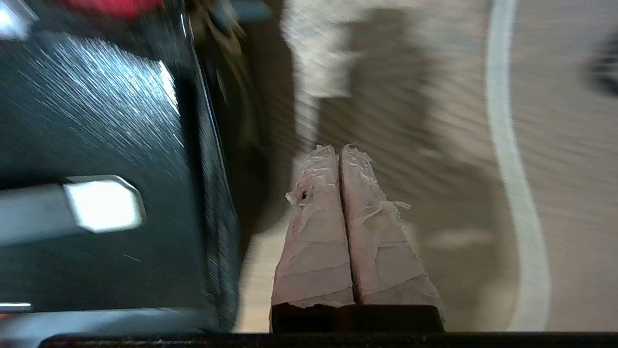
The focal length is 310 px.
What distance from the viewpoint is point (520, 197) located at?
0.32 meters

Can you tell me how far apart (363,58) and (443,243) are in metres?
0.21

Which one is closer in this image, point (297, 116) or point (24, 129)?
point (24, 129)

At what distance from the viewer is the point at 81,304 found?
0.18 meters

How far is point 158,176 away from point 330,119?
0.17 metres

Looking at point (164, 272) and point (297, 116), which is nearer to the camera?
point (164, 272)

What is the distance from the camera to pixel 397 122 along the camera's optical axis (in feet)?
0.95

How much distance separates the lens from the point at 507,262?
0.34 meters

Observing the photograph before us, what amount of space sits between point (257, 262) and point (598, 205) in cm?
36.5

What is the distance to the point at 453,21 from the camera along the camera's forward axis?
0.853ft

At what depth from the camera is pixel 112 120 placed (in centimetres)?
14.0

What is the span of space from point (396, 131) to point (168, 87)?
0.21m

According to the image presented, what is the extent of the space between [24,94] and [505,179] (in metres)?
0.37

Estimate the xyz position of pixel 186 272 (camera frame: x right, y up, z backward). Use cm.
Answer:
(-7.4, -5.8, -18.3)

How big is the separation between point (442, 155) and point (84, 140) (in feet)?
0.92

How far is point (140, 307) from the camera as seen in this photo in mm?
186

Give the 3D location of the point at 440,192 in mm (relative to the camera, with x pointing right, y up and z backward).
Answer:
(132, -18, -314)

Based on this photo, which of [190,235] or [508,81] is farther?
[508,81]

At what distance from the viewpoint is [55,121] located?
0.474 ft

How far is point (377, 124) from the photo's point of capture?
29.0 centimetres

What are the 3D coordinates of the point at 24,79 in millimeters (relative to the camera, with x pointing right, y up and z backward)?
(-128, 42, -138)
